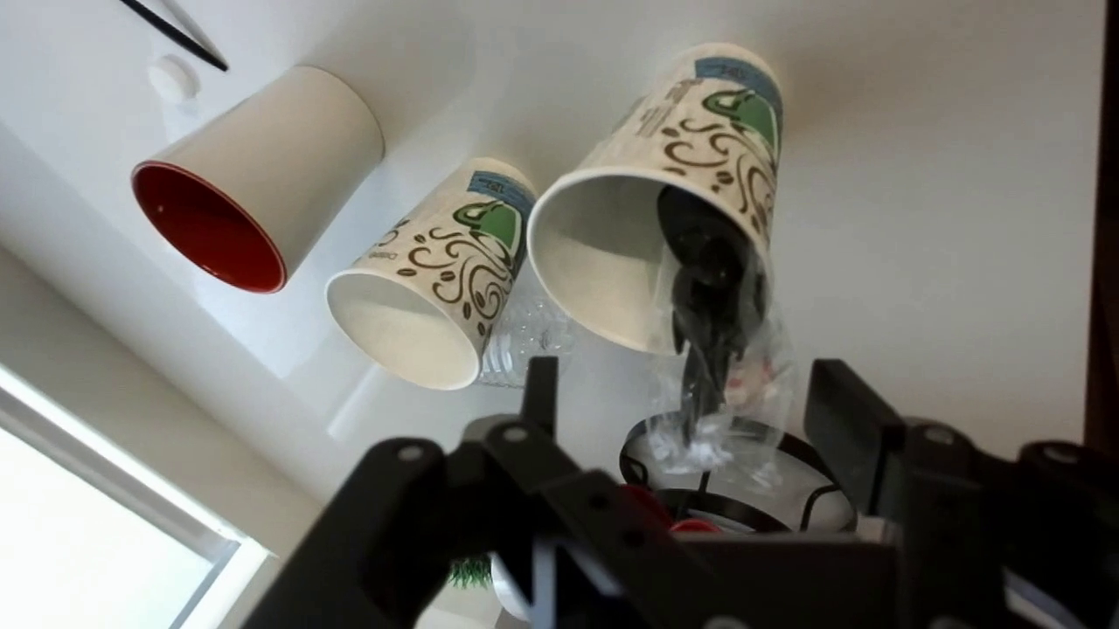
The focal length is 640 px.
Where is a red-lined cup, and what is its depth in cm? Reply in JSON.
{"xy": [263, 176], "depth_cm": 31.3}
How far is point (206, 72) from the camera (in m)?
0.407
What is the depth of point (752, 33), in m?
0.261
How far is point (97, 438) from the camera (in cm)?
84.5
